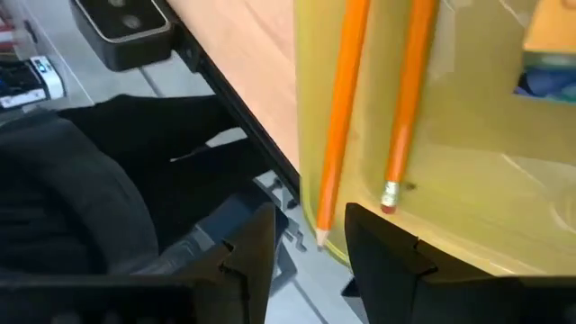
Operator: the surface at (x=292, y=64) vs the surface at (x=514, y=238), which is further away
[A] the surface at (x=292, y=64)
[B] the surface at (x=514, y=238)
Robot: A
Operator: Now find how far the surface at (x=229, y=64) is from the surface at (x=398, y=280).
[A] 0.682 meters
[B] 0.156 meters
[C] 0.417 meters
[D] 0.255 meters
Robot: B
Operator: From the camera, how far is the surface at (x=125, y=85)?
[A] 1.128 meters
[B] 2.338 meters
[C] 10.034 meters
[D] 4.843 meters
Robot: B
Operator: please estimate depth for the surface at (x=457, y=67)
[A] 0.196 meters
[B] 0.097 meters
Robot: B
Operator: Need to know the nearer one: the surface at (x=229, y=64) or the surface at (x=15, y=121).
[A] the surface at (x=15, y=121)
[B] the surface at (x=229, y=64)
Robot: B
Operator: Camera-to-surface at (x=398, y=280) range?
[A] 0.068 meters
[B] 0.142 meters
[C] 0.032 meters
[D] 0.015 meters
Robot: A
